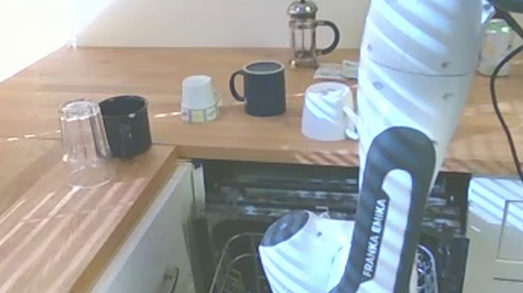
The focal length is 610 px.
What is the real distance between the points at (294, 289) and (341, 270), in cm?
7.5
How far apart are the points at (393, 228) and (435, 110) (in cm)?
11.8
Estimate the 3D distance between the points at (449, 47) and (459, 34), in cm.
1.5
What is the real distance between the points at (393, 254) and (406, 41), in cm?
20.2
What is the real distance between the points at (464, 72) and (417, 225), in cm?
15.1
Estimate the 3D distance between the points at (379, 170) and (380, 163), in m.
0.007
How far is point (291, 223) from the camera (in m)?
0.717
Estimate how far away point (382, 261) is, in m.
0.582
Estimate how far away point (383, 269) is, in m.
0.584
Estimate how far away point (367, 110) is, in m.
0.594
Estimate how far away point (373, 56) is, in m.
0.592
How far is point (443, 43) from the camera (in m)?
0.549
